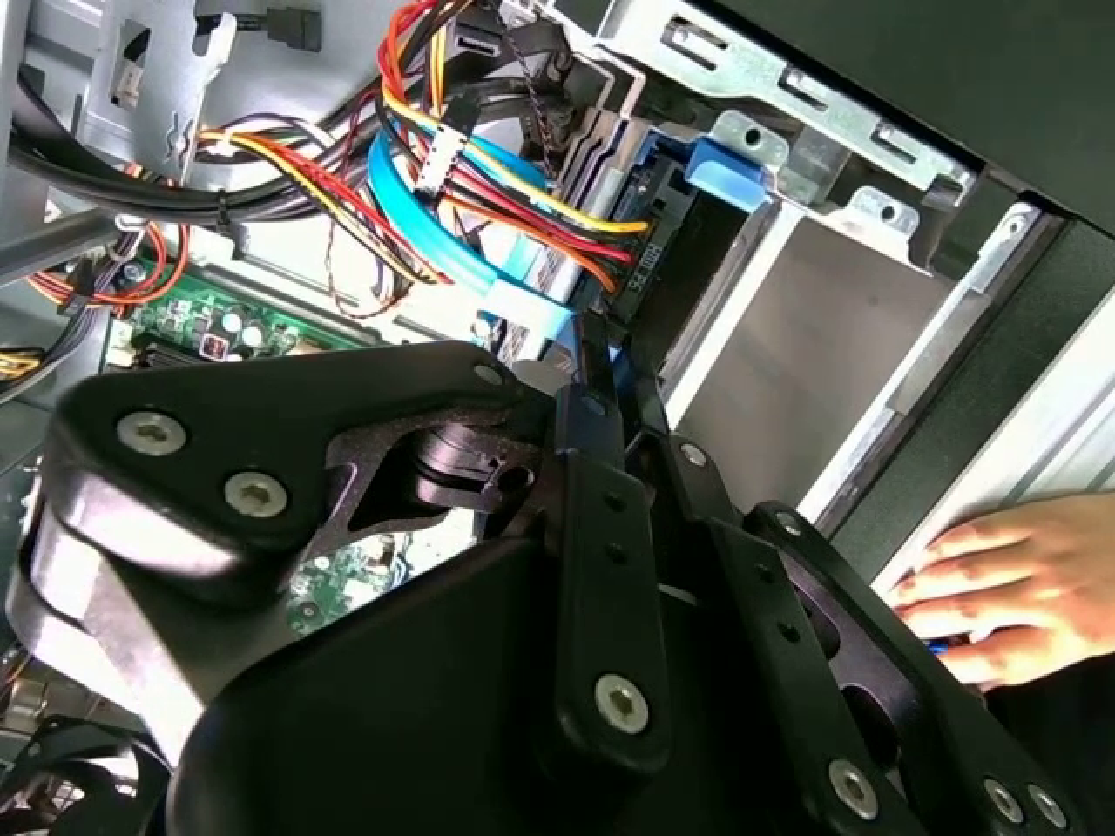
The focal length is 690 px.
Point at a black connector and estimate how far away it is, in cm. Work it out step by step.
Location: (297, 26)
Edge pixels: (265, 30), (321, 30)
Size in the image = 321 - 265 = 56 px
Physical size ≈ 2.1 cm
Distance from the camera = focal length * physical size / size in the image = 690 * 2.1 / 56 = 25.9 cm
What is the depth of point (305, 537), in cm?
7.0
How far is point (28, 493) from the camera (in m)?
0.300
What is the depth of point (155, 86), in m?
0.220
